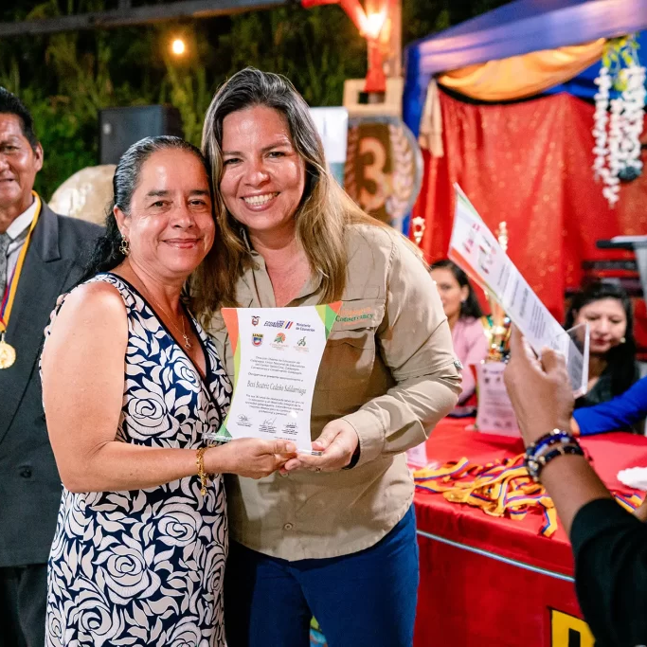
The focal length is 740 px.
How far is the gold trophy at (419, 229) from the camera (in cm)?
266.9
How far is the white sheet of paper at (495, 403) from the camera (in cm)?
302.9
